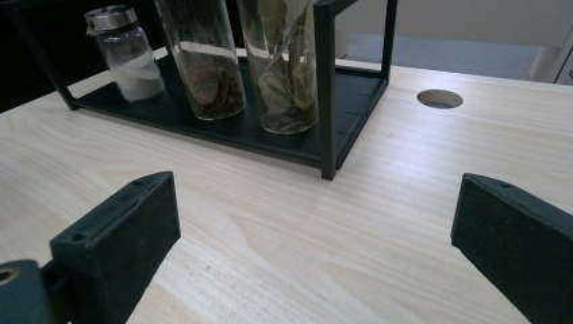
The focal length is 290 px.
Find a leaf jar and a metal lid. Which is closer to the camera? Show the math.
Leaf jar: at (193, 18), depth: about 27.1 cm
Metal lid: at (108, 18), depth: about 32.8 cm
Compare the depths: 27.1 < 32.8
Closer: leaf jar
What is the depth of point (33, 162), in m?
0.319
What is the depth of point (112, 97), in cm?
40.8
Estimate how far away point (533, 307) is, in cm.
6.7
